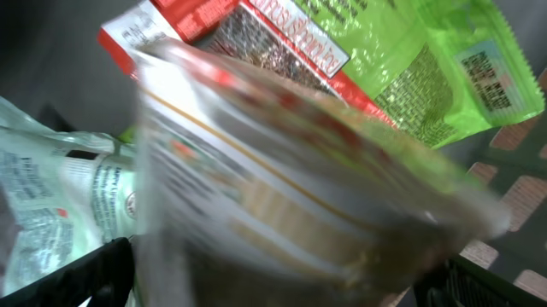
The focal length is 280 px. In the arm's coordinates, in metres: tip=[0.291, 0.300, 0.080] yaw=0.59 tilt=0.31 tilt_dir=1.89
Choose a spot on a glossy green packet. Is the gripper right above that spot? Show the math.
Glossy green packet: at (426, 54)
Spot straight below the gripper: (271, 252)
Error right in the picture ≈ 0.070 m
Error up in the picture ≈ 0.074 m
Picture right, in the arm's axes = (cos(yaw), sin(yaw)) = (cos(0.59), sin(0.59)) = (0.831, 0.556)
Picture up, in the arm's axes = (-sin(yaw), cos(yaw)) = (-0.556, 0.831)
Move = error right * picture right + error up * picture up = 0.070 * (0.831, 0.556) + 0.074 * (-0.556, 0.831) = (0.017, 0.100) m
Goal = tip + move = (0.291, 0.300) + (0.017, 0.100) = (0.308, 0.400) m
Distance to move = sqrt(0.017^2 + 0.100^2) = 0.101 m
Lined up (within 0.02 m)? 0.101 >= 0.02, so no
